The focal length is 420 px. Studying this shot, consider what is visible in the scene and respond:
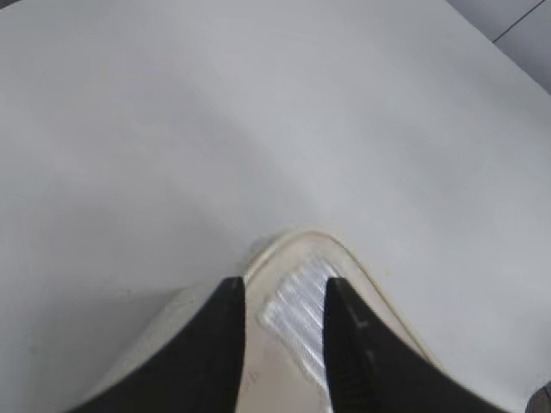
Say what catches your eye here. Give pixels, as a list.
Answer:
- bag (297, 259)

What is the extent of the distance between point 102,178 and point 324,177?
0.639ft

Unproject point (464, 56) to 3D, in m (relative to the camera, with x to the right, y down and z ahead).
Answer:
(0.255, -0.184, 0.578)

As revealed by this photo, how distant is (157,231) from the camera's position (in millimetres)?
317

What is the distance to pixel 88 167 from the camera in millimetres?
315

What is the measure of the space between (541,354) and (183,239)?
14.52 inches

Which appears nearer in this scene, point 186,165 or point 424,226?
point 186,165

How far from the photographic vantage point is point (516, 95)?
59.1 centimetres

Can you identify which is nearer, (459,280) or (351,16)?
(459,280)

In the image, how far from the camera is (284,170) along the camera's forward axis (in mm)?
385

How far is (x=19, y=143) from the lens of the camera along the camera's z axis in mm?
303

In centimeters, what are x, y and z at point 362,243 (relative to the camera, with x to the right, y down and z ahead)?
(8.0, 4.7, 39.0)

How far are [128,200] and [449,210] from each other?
32.3 centimetres

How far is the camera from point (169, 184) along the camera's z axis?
0.335m

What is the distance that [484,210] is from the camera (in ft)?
1.545

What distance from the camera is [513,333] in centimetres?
41.8

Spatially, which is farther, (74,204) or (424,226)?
(424,226)

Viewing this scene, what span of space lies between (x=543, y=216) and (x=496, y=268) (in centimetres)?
12.3
